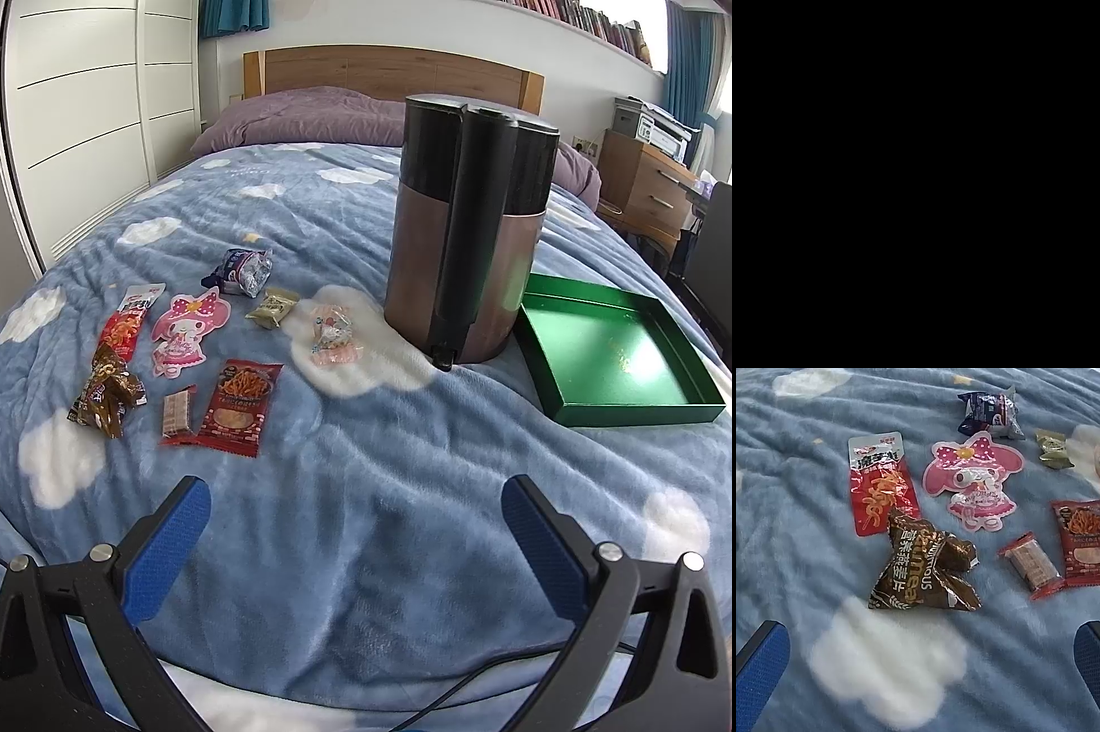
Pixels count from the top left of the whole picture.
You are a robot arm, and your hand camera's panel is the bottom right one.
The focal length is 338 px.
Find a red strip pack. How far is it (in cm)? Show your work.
Location: (878, 485)
Edges: (849, 488), (910, 478)
Span in pixels = sqrt((910 - 849)^2 + (488 - 478)^2) = 62 px
True span ≈ 6.3 cm
Distance from the camera = focal length * true span / span in pixels = 338 * 6.3 / 62 = 34.3 cm
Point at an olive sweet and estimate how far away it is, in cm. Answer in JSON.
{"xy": [1053, 447], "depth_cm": 34.1}
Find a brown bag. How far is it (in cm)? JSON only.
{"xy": [925, 566], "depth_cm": 25.5}
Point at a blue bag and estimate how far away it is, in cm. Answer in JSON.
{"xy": [989, 412], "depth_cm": 36.2}
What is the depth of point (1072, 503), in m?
0.30
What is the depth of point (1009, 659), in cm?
23.1
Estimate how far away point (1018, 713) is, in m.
0.21
